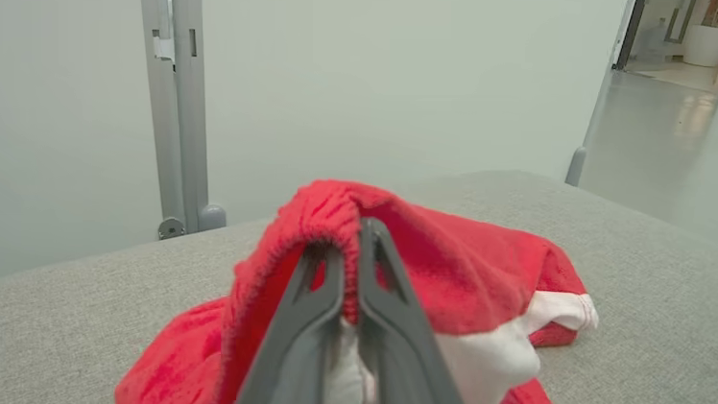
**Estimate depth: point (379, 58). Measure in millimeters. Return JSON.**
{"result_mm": 784}

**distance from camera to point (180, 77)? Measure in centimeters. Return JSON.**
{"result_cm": 61.5}

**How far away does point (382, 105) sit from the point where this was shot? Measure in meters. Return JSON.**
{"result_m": 0.827}

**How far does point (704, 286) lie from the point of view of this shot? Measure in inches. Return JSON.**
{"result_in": 16.0}

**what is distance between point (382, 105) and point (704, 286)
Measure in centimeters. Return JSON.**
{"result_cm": 54.5}

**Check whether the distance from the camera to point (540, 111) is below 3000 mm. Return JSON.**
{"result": true}

